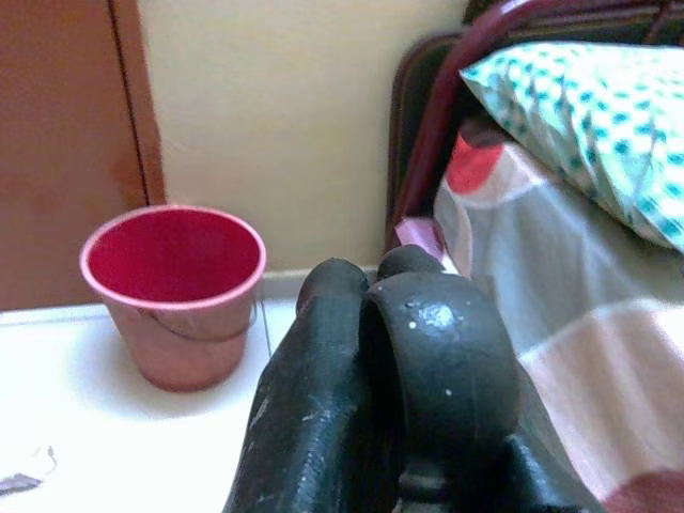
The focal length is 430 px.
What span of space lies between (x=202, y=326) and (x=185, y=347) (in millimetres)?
61

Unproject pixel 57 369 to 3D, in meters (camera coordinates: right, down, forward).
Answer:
(-0.568, 0.237, 0.857)

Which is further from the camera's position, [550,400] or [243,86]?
[243,86]

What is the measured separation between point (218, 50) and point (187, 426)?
661 millimetres

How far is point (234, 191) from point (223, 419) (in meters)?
0.44

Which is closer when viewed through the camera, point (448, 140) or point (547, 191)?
point (547, 191)

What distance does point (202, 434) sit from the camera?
2.636 feet

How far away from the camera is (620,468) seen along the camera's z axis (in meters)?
0.42

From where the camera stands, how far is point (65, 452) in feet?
2.46

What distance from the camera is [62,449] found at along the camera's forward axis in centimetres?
75.3

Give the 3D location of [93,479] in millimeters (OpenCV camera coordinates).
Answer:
(-420, 385, 725)

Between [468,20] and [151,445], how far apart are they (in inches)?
36.01

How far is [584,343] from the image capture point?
0.46 metres

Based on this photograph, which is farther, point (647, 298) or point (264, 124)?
point (264, 124)

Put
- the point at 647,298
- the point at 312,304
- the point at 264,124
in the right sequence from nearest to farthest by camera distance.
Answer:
the point at 312,304
the point at 647,298
the point at 264,124

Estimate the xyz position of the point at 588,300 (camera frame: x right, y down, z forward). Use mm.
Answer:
(258, 54, 460)

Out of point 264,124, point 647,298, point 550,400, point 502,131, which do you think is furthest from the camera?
point 264,124

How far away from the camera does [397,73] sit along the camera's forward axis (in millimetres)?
739

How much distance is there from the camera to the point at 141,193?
2.666 ft

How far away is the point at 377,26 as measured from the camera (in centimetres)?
69.9

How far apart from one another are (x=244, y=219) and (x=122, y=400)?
41.9cm

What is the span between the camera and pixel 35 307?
0.92 meters

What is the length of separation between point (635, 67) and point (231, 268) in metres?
0.71
